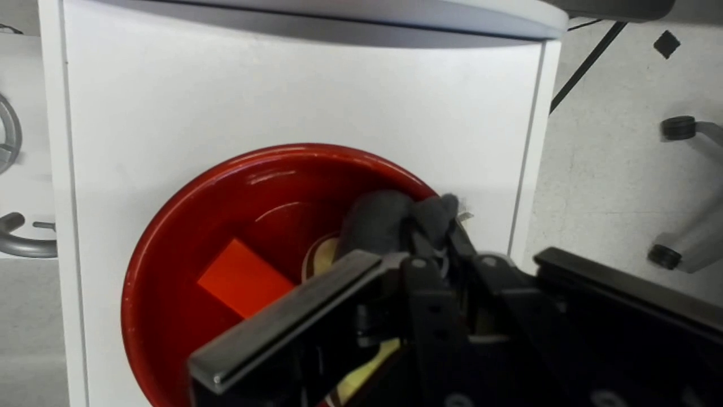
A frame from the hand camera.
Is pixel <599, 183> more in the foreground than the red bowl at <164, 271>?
No
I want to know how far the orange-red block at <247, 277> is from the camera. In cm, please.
Approximately 21.3 centimetres.
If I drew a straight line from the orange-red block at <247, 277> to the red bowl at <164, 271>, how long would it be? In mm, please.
That's roughly 39 millimetres.
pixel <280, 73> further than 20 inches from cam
No
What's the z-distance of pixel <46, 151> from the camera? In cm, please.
Close to 56.3 centimetres.
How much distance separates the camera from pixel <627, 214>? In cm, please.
Estimated at 126.9 centimetres.
